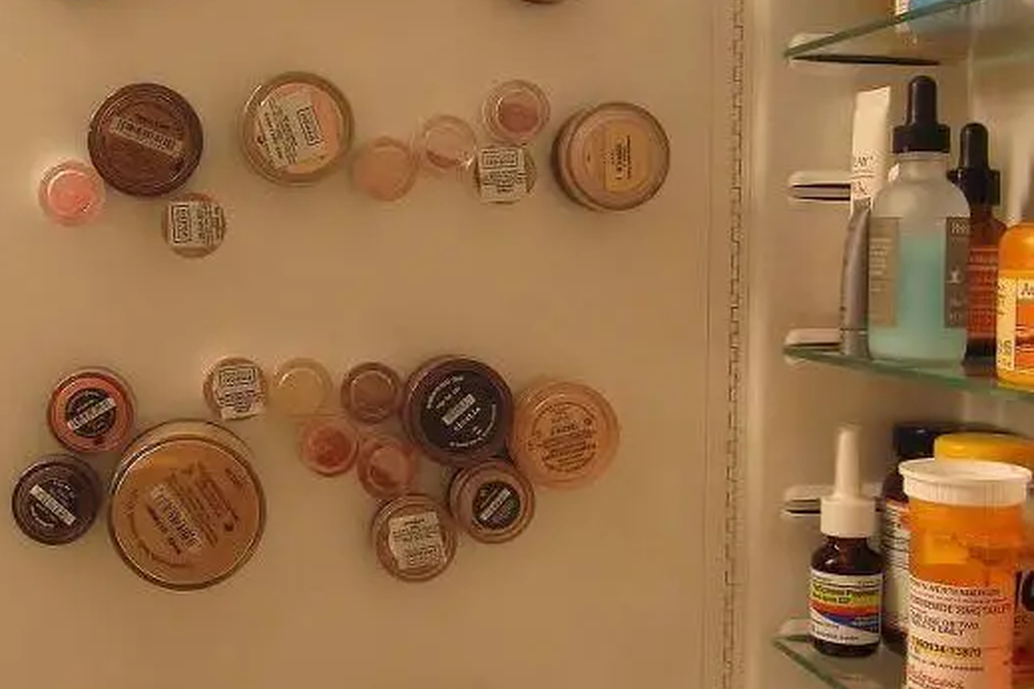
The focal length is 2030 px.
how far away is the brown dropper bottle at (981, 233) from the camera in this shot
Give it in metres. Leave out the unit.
0.747
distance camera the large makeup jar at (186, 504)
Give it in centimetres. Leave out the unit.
78.5
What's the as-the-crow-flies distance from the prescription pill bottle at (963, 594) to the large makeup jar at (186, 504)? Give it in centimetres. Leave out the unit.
29.1
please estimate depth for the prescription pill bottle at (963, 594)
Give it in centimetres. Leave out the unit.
69.7
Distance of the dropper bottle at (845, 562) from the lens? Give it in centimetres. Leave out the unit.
78.6
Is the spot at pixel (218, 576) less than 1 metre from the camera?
yes
